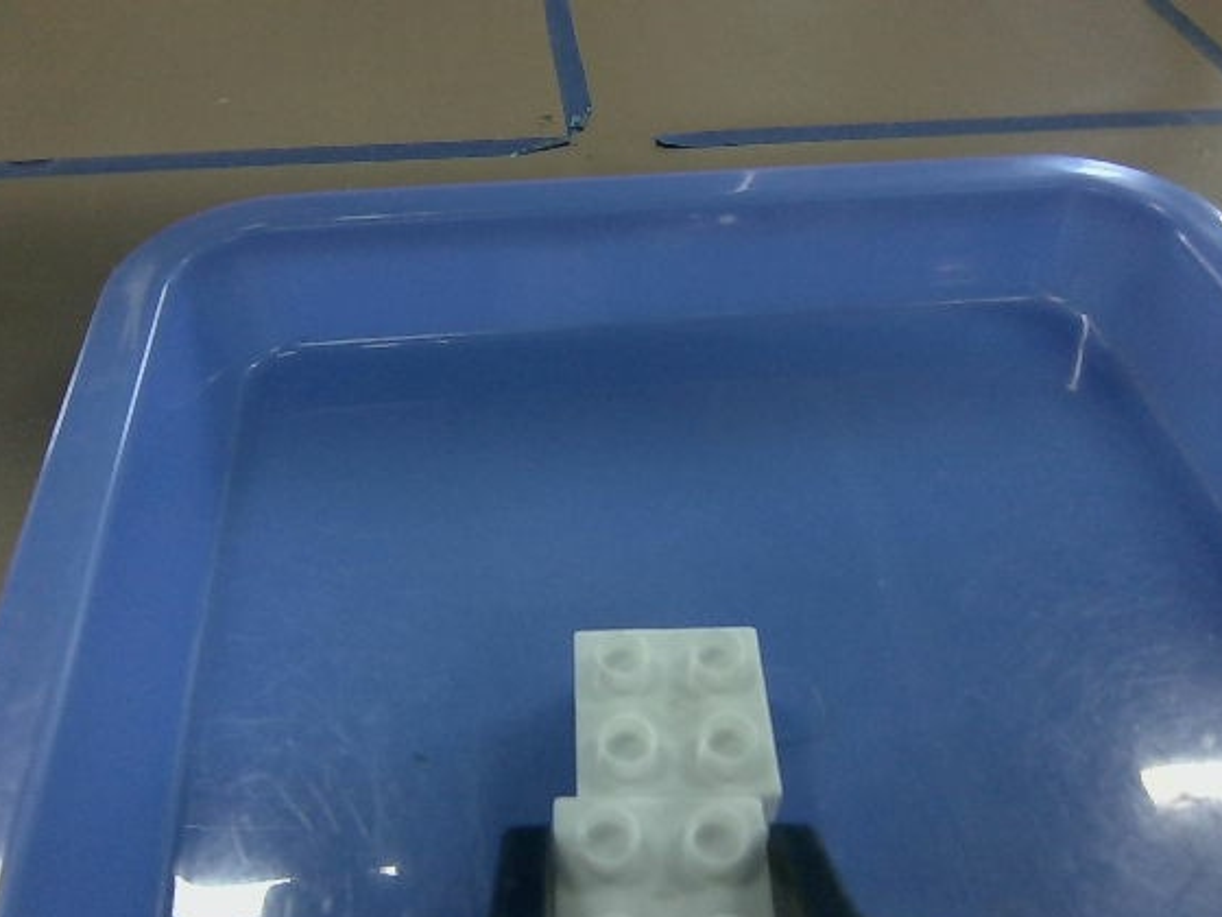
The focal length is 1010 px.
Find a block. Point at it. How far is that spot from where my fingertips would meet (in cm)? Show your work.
Where the fingertips would meet: pixel (661, 896), depth: about 16.0 cm
Block: pixel (671, 699), depth: about 16.5 cm
Ahead = object depth - fingertip depth = 16.5 - 16.0 = 0.5 cm
Right of the fingertips: about 0.2 cm
Down from the fingertips: about -3.0 cm
Total distance = sqrt(ahead^2 + right^2 + down^2) = sqrt(0.5^2 + 0.2^2 + (-3.0)^2) = 3.0 cm
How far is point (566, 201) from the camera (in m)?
0.25
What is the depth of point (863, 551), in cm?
21.5
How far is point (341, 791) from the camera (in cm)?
17.9
